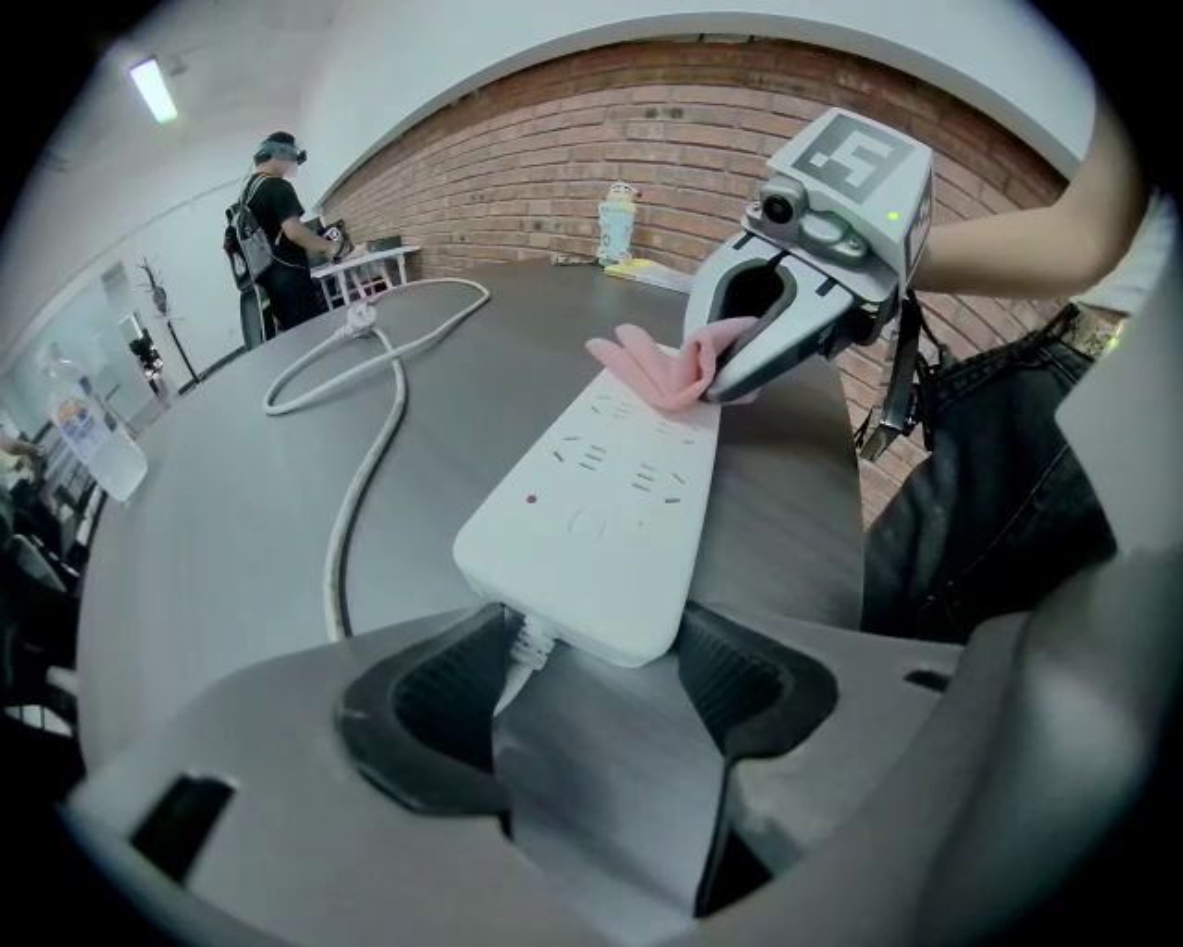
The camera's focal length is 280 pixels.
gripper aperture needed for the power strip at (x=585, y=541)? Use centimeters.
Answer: 8.4 centimeters
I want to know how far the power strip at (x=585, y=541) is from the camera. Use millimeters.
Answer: 101 millimeters
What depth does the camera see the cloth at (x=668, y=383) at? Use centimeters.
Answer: 15.3 centimeters
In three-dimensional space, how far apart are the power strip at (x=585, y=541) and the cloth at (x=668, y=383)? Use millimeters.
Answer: 102 millimeters
